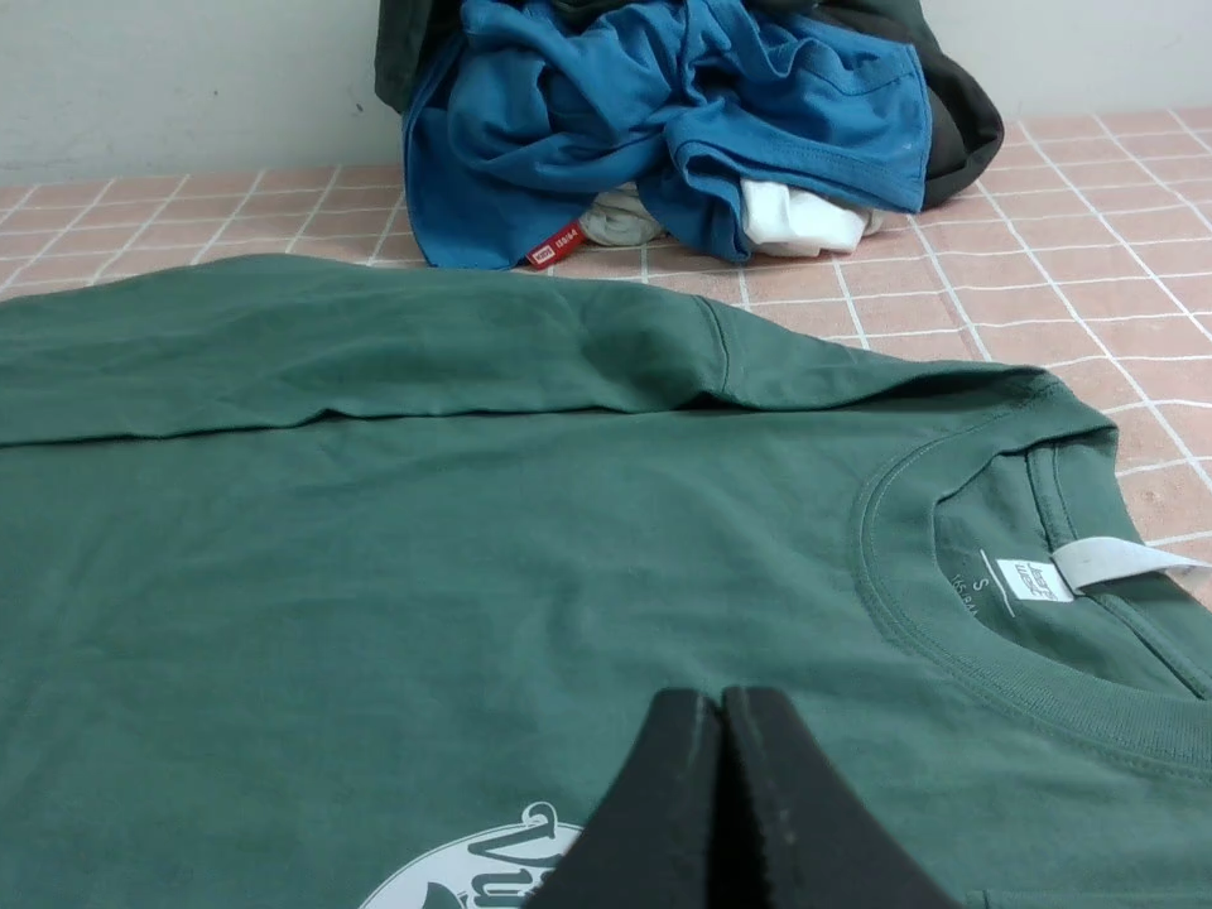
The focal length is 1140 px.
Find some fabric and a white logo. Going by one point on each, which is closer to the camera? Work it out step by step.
Fabric: at (695, 96), depth ≈ 55.4 cm
White logo: at (487, 869), depth ≈ 28.2 cm
Compare the depths: 28.2 < 55.4
Closer: white logo
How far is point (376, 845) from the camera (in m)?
0.290
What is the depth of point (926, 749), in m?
0.307
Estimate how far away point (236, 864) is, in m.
0.287
